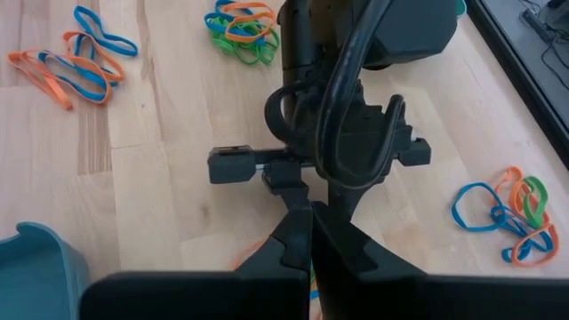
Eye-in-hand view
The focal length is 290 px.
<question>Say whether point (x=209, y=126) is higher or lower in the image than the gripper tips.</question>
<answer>higher</answer>
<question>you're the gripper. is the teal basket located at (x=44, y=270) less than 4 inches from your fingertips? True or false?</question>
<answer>false</answer>
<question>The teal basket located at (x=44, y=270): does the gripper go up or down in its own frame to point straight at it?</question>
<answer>down</answer>
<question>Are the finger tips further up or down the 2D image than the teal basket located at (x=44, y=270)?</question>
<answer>up</answer>
